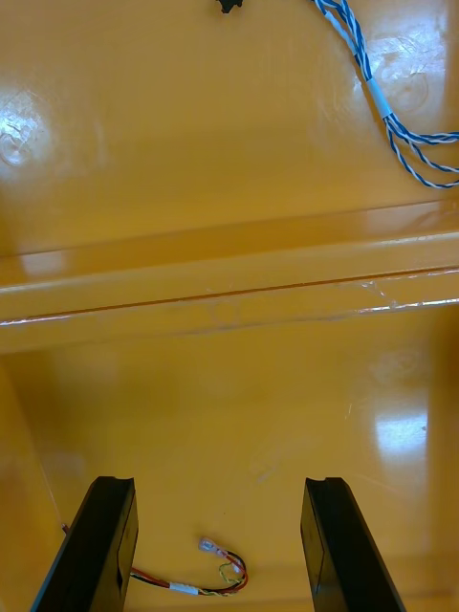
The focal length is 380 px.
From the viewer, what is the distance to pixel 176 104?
0.193 m

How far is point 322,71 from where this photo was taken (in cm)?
18.6

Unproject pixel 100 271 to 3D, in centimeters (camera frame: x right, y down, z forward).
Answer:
(-5.2, -1.5, 16.3)

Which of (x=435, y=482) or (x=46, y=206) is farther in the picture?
(x=435, y=482)

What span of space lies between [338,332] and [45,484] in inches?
9.22

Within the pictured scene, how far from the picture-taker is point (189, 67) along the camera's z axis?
0.615ft

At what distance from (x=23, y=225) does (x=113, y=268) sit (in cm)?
9.0

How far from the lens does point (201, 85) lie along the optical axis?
0.190 m

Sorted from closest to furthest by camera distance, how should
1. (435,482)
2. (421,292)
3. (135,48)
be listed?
(421,292) < (135,48) < (435,482)

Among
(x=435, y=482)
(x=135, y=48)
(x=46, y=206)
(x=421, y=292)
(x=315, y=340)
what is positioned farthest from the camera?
(x=435, y=482)

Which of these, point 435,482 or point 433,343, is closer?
point 433,343

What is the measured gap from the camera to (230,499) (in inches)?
10.82

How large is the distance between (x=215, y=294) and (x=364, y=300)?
0.063m

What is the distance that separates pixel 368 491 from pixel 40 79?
329 mm

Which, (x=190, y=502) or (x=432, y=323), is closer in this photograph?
(x=432, y=323)

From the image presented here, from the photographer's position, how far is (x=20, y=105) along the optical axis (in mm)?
195

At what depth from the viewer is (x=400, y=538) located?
11.19 inches

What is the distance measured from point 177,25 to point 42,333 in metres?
0.160

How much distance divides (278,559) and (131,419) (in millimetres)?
167

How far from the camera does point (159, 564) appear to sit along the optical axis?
29.8 centimetres

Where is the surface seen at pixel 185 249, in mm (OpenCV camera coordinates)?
(-17, -27, 181)

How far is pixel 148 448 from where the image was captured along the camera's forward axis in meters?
0.262

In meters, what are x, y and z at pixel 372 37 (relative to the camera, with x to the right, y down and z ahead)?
(0.073, -0.130, 0.181)
